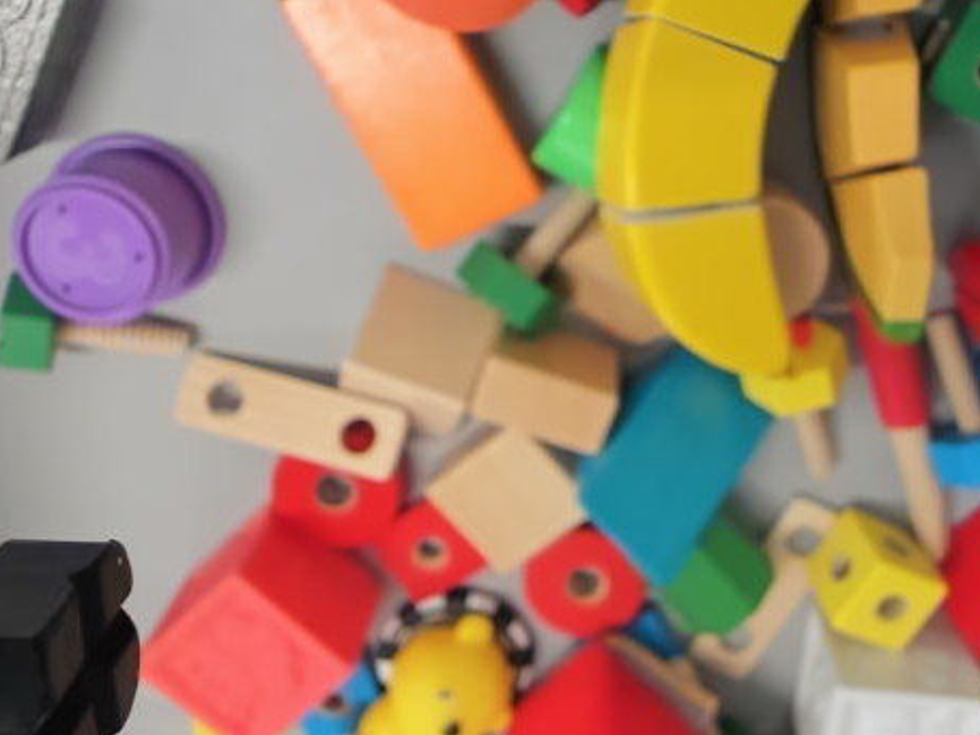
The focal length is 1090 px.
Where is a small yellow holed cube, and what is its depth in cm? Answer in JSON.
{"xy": [877, 581], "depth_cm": 38.0}
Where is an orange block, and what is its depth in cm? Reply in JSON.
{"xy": [413, 97], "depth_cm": 34.3}
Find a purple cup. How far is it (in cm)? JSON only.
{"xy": [121, 233], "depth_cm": 34.1}
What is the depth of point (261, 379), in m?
0.39
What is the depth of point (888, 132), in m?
0.32
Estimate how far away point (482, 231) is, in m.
0.38
